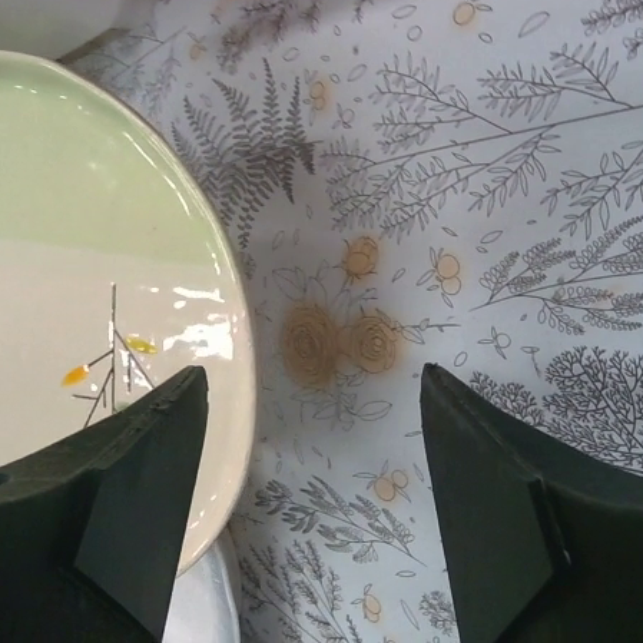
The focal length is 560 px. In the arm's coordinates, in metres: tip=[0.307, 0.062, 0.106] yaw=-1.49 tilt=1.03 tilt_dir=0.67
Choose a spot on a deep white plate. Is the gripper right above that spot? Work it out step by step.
Deep white plate: pixel (39, 241)
Where the gripper would land: (483, 342)
Gap right in the picture ≈ -0.110 m
Gap up in the picture ≈ 0.038 m
Picture right, in the arm's axes = (cos(yaw), sin(yaw)) = (cos(-1.49), sin(-1.49)) = (0.081, -0.997)
Picture up, in the arm's axes = (-sin(yaw), cos(yaw)) = (0.997, 0.081)
Move = gap right * picture right + gap up * picture up = -0.110 * (0.081, -0.997) + 0.038 * (0.997, 0.081) = (0.029, 0.113) m
Target = tip + move = (0.307, 0.062) + (0.029, 0.113) = (0.336, 0.175) m
Distance to move = sqrt(0.029^2 + 0.113^2) = 0.117 m
Lined up (within 0.02 m)? 0.117 >= 0.02, so no
